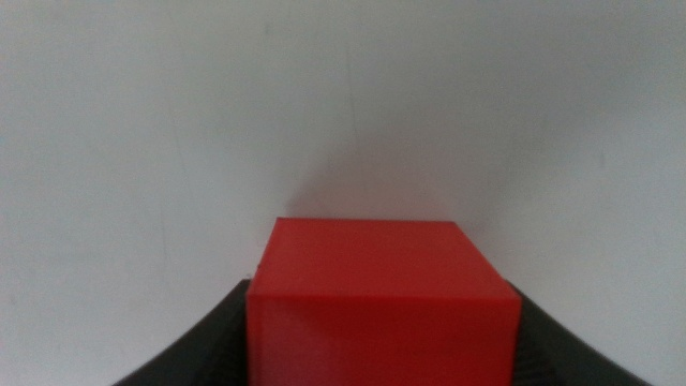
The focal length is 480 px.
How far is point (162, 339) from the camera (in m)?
0.148
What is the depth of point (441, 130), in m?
0.131
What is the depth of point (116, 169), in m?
0.133
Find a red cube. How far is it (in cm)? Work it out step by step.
Pixel: (384, 307)
Edge pixels: (247, 302), (520, 302)
Apparent size = 520 − 247 = 273 px
Physical size ≈ 5.5 cm
Depth = focal length × physical size ÷ apparent size = 480 × 5.5 ÷ 273 = 9.7 cm
